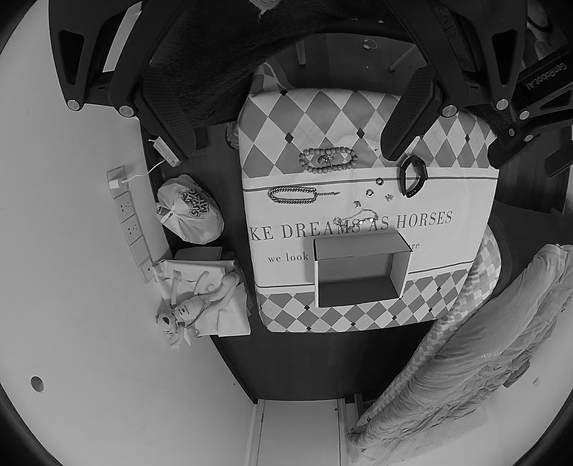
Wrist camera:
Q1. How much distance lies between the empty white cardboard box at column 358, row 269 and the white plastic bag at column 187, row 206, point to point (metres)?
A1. About 0.568 m.

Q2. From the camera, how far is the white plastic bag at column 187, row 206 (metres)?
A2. About 0.692 m.

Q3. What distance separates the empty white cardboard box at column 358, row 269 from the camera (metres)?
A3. About 0.453 m.

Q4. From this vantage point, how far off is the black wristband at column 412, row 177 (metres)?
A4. About 0.362 m.

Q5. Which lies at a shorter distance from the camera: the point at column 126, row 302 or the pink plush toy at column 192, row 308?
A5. The point at column 126, row 302.

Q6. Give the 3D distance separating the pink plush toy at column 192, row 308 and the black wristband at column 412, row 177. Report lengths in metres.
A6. About 0.892 m.

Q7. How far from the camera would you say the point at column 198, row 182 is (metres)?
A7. About 0.856 m.

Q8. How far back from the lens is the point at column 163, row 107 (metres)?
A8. About 0.071 m.

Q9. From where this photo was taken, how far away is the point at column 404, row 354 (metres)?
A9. About 1.343 m.

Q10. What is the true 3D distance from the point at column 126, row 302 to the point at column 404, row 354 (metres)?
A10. About 1.839 m.

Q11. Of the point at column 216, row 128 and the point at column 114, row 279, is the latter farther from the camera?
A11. No.

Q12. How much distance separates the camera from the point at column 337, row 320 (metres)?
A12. About 0.532 m.

